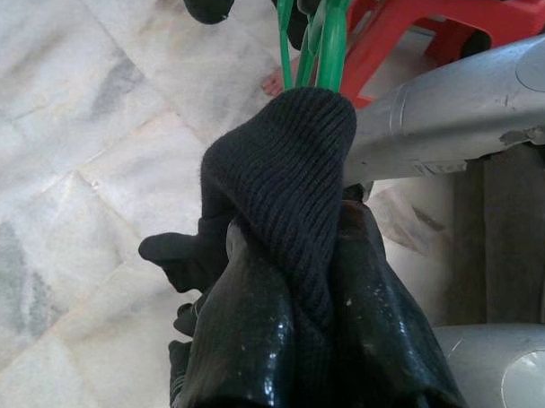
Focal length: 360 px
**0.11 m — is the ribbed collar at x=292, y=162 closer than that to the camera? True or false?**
True.

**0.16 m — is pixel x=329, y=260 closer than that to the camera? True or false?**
True.

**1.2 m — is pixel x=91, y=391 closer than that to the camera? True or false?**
True.

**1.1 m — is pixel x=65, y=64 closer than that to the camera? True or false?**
True.

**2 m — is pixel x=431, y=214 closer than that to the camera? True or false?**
True.

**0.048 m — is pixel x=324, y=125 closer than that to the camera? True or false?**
False.

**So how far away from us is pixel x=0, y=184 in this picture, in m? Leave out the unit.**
0.764

